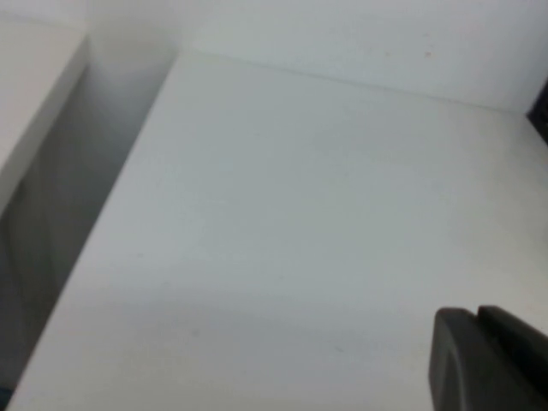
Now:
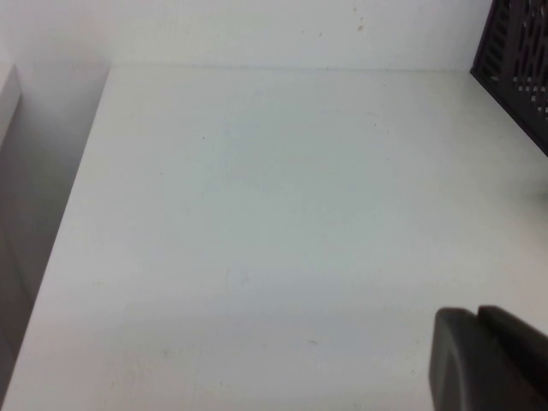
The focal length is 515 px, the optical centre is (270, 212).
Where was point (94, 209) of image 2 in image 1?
[150, 185]
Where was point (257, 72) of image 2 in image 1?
[319, 81]
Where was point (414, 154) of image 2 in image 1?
[465, 187]
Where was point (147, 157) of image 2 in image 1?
[205, 144]
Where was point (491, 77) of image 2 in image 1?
[546, 123]
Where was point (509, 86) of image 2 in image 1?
out of view
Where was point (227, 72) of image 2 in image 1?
[290, 76]
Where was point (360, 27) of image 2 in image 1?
[428, 54]
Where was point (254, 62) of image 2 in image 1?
[317, 72]
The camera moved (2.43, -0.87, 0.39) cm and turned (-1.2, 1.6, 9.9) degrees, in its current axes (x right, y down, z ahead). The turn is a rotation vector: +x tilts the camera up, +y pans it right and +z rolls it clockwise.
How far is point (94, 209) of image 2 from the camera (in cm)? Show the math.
In image 1: (150, 185)
Lens distortion: small
Without the rotation = (150, 185) rotated by (1.2, -1.6, -9.9) degrees = (131, 196)
Parallax in x = 131 − 94 = 37 px
Pixels from centre = 131 − 270 = -139 px
Depth = (focal length × move right − pixels from centre × move ahead) / parallax = (515 × 2.43 − (-139) × 0.39) / 37 = (1251.45 − (-54.21)) / 37 = 1305.66 / 37 = 35.3 cm
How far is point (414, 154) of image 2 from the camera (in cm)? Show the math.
In image 1: (465, 187)
Lens distortion: small
Without the rotation = (465, 187) rotated by (1.2, -1.6, -9.9) degrees = (441, 145)
Parallax in x = 441 − 414 = 27 px
Pixels from centre = 441 − 270 = 171 px
Depth = (focal length × move right − pixels from centre × move ahead) / parallax = (515 × 2.43 − 171 × 0.39) / 27 = (1251.45 − 66.69) / 27 = 1184.76 / 27 = 43.9 cm
